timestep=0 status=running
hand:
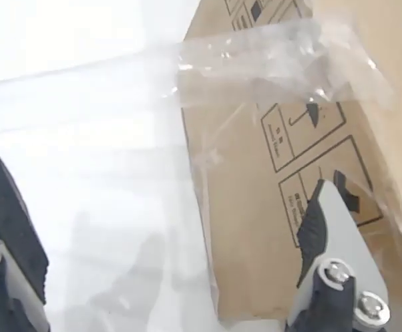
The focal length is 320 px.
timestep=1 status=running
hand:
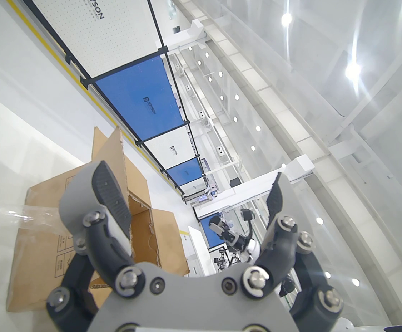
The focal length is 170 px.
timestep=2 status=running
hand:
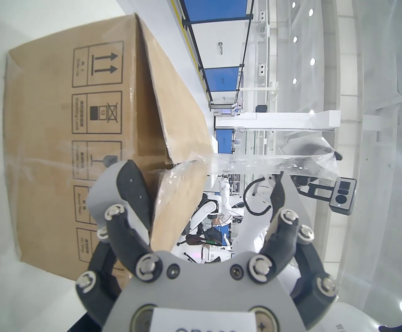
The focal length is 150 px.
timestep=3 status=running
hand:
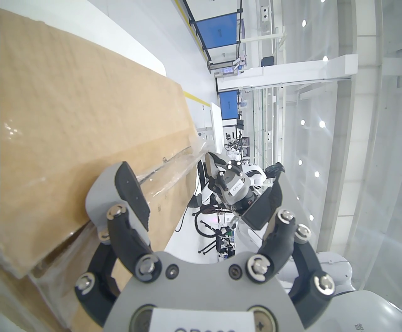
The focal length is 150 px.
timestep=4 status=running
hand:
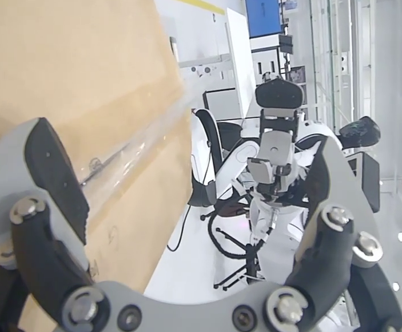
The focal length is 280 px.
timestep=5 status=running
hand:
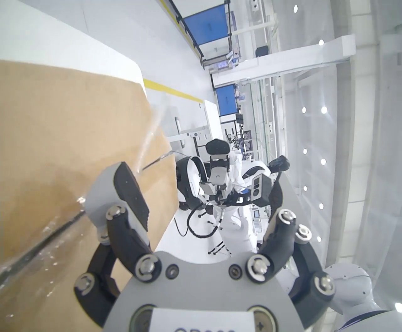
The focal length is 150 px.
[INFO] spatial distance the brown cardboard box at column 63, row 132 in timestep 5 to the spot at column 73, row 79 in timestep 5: 5.6 centimetres
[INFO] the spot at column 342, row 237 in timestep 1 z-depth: 701.0 centimetres
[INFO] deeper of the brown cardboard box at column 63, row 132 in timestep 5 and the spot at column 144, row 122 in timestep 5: the spot at column 144, row 122 in timestep 5
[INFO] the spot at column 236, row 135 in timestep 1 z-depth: 981.4 centimetres
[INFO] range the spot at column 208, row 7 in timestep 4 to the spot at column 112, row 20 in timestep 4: 399.5 centimetres
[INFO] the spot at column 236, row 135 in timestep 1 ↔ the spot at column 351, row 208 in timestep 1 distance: 600.0 centimetres
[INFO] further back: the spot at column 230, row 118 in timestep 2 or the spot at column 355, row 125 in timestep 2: the spot at column 230, row 118 in timestep 2
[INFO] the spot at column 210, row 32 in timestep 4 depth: 362.5 centimetres
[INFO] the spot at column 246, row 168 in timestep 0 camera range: 20.1 centimetres
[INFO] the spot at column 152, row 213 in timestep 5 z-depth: 21.8 centimetres
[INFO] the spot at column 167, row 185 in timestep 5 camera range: 26.4 centimetres
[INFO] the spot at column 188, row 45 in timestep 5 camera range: 365.0 centimetres
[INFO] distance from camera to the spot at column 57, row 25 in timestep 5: 25.3 centimetres
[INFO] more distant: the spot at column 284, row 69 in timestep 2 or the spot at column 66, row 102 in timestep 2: the spot at column 284, row 69 in timestep 2
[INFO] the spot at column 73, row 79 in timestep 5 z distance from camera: 12.8 centimetres
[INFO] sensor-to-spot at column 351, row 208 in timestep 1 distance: 621.7 centimetres
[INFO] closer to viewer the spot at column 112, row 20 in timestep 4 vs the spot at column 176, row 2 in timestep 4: the spot at column 112, row 20 in timestep 4
